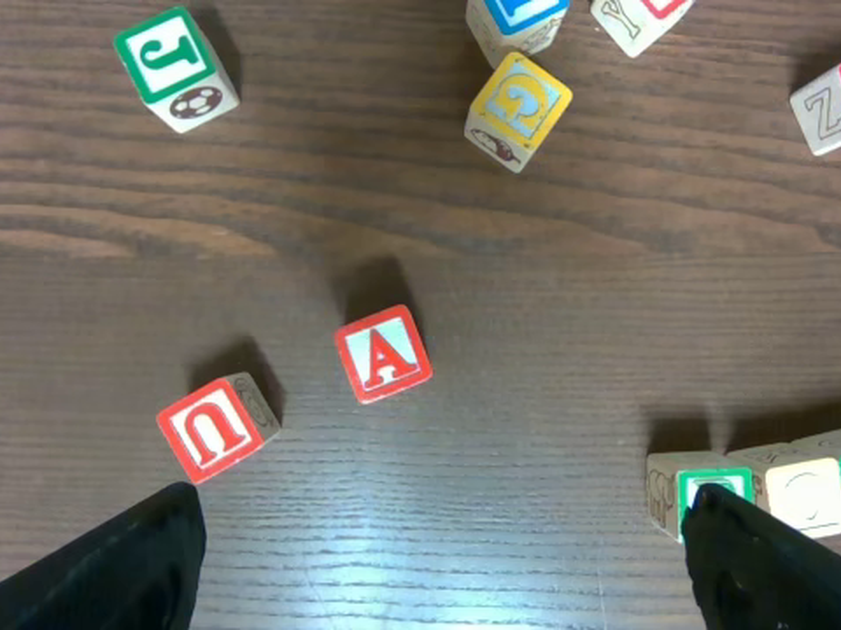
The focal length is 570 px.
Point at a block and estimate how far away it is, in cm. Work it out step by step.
Pixel: (188, 95)
Edges: (139, 91), (213, 51)
Span in pixels = √((213 − 139)² + (91 − 51)²) = 84 px
Actual span ≈ 3.2 cm
Distance from the camera = focal length × actual span / span in pixels = 570 × 3.2 / 84 = 21.7 cm
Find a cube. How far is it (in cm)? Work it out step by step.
Pixel: (219, 422)
Edges: (173, 452), (264, 399)
Span in pixels = √((264 − 173)² + (452 − 399)²) = 105 px
Actual span ≈ 3.8 cm
Distance from the camera = focal length × actual span / span in pixels = 570 × 3.8 / 105 = 20.6 cm
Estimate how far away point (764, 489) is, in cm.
21.9
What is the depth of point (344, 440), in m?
0.243
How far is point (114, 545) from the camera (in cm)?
7.1
